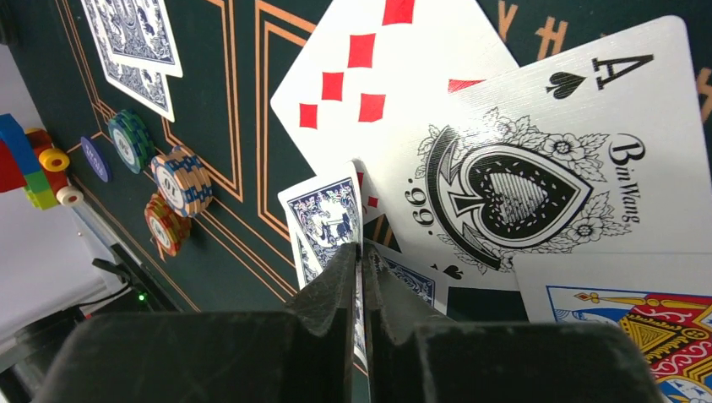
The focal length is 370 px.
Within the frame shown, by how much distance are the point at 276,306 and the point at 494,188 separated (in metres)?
0.180

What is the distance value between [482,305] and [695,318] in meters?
0.055

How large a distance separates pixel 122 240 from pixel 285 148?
419 mm

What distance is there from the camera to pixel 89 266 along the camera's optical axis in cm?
71.2

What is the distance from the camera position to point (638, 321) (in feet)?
0.301

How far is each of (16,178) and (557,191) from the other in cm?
57.8

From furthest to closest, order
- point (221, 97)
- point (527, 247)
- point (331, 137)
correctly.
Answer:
1. point (221, 97)
2. point (331, 137)
3. point (527, 247)

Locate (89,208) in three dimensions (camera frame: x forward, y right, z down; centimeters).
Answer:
(51.2, -37.0, 0.9)

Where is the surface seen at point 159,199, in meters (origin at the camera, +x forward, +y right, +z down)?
(0.264, -0.141, -0.001)

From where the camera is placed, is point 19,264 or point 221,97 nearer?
point 221,97

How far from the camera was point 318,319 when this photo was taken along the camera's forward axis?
0.076 metres

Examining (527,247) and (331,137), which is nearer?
(527,247)

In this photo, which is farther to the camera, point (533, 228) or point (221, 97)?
point (221, 97)

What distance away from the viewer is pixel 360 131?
127 millimetres

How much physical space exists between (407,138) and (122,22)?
0.190m

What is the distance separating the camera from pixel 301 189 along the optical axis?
0.160 metres

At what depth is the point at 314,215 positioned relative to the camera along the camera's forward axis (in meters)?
0.160

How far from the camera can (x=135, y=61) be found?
217mm

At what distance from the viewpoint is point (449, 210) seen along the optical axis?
0.116 metres

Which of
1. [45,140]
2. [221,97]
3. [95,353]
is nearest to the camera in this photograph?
[95,353]

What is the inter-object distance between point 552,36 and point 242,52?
4.58 inches

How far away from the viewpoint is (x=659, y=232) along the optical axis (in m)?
0.081

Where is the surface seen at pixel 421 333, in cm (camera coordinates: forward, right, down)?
(3.8, 0.7, 1.4)
